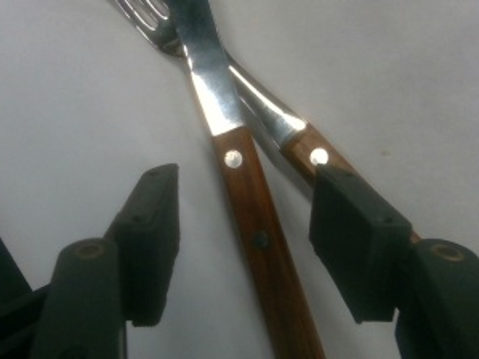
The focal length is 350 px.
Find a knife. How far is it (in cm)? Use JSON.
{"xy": [295, 343], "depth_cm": 11.2}
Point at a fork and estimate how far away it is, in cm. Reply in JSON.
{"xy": [308, 151], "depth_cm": 11.3}
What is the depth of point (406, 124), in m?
0.127
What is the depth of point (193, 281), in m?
0.127
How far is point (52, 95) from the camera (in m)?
0.133
